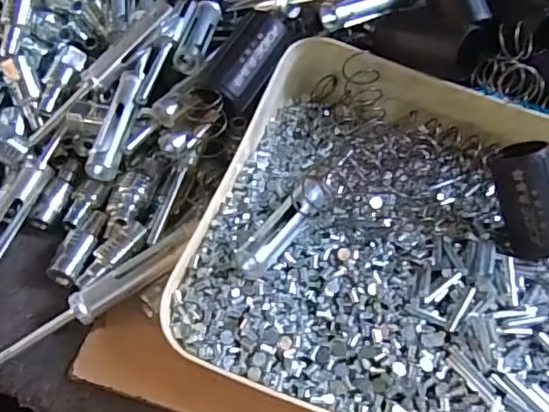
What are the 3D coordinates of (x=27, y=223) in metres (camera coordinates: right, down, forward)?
(-0.163, 0.011, 0.365)

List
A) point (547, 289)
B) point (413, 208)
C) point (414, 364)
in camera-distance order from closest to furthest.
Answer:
point (414, 364)
point (547, 289)
point (413, 208)

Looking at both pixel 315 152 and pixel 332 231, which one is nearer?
pixel 332 231

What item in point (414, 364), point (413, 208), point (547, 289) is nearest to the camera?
point (414, 364)

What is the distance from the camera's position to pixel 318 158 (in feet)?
1.20

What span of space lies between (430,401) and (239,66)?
20.4 cm

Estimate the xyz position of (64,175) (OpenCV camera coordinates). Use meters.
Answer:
(-0.144, -0.021, 0.380)

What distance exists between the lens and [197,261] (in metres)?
0.31

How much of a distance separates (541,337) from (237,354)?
0.524 ft

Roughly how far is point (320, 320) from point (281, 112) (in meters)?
0.15

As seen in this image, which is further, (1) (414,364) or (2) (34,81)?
(2) (34,81)

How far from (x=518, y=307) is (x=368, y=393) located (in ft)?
0.31

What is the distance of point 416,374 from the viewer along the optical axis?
283 mm

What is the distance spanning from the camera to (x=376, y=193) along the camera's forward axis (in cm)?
35.4

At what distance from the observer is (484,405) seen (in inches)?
10.76

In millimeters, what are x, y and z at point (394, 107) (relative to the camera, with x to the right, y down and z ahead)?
(85, -70, 393)

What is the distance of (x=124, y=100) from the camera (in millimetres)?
345

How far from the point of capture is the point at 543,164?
305mm

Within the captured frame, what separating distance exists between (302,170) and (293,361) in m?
0.12

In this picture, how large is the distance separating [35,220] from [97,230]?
4.4 cm

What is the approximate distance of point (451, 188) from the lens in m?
0.37

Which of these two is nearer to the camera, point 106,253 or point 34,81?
point 106,253

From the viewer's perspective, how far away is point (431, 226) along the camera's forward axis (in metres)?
0.34
